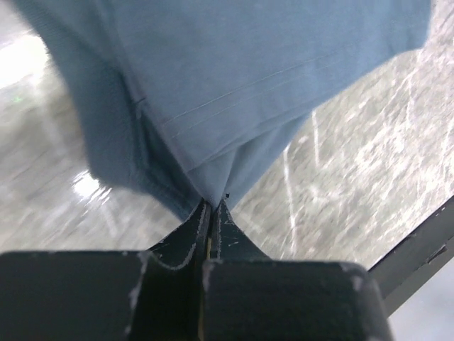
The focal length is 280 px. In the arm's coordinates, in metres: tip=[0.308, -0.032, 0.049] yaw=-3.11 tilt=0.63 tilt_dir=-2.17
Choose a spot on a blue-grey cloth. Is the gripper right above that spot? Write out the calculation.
Blue-grey cloth: pixel (193, 91)
Where the gripper would land: (208, 197)
Gap right in the image ≈ -0.003 m
Gap up in the image ≈ 0.057 m
Image right, in the arm's axes = (cos(yaw), sin(yaw)) = (cos(-3.11), sin(-3.11)) = (-1.000, -0.032)
Image up, in the arm's axes = (-sin(yaw), cos(yaw)) = (0.032, -1.000)
Move = gap right × image right + gap up × image up = -0.003 × (-1.000, -0.032) + 0.057 × (0.032, -1.000) = (0.005, -0.057) m
Goal = tip + move = (0.308, -0.032) + (0.005, -0.057) = (0.313, -0.089) m
Length of the move = √(0.005² + (-0.057)²) = 0.057 m
Lined up (within 0.02 m)? 0.057 ≥ 0.02, so no
